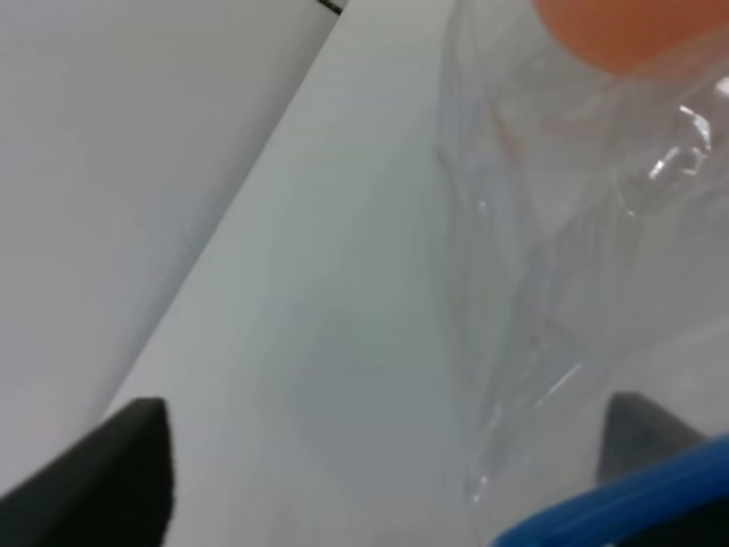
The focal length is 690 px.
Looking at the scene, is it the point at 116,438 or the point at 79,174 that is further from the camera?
the point at 79,174

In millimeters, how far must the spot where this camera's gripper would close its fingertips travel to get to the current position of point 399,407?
152

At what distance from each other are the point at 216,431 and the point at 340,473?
3.97 inches

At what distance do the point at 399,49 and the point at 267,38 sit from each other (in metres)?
0.086

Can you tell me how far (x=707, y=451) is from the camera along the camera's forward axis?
9.7cm

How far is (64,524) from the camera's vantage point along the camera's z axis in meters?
0.085

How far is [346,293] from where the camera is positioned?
1.049 feet

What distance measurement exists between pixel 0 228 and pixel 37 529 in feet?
1.153

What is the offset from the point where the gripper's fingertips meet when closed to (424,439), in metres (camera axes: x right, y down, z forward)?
(0.017, 0.030, 0.135)

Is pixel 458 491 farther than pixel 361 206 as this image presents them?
No

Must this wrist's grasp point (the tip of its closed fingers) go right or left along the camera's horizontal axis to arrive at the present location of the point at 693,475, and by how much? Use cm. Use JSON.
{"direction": "right", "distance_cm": 4.0}

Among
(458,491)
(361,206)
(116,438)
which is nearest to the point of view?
(116,438)

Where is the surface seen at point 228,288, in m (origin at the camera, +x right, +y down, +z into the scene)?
(-0.082, 0.006, 0.398)

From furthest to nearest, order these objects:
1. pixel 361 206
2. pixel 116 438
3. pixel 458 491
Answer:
pixel 361 206 > pixel 458 491 > pixel 116 438

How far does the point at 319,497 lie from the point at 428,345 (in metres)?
0.083

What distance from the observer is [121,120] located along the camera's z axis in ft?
1.223

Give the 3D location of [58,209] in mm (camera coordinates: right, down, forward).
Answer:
(-174, -38, 388)

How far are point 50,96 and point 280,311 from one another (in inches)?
6.33

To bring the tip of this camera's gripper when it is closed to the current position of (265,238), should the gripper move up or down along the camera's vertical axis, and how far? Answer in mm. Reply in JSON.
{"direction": "up", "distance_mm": 52}

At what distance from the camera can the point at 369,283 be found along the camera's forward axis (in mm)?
309

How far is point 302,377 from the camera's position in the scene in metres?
0.326

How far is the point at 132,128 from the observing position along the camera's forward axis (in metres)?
0.377

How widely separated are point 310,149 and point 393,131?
0.211 ft

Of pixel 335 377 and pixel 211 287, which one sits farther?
pixel 211 287

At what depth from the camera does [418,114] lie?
1.033 ft

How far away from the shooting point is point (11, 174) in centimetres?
37.2

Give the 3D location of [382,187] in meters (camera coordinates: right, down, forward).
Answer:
(0.005, -0.042, 0.321)
